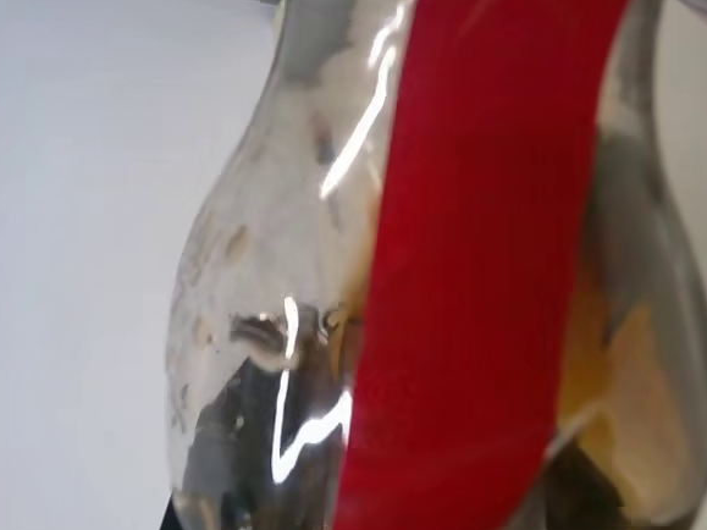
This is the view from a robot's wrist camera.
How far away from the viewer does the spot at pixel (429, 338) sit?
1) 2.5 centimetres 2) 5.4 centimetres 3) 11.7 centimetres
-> 3) 11.7 centimetres
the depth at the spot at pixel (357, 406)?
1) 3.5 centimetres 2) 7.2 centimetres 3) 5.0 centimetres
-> 2) 7.2 centimetres
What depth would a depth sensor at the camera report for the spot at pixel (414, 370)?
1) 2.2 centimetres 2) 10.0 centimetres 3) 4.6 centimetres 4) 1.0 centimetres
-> 2) 10.0 centimetres
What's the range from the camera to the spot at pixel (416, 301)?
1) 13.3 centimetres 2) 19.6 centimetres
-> 1) 13.3 centimetres
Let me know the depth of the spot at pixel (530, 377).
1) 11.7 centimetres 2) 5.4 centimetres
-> 1) 11.7 centimetres
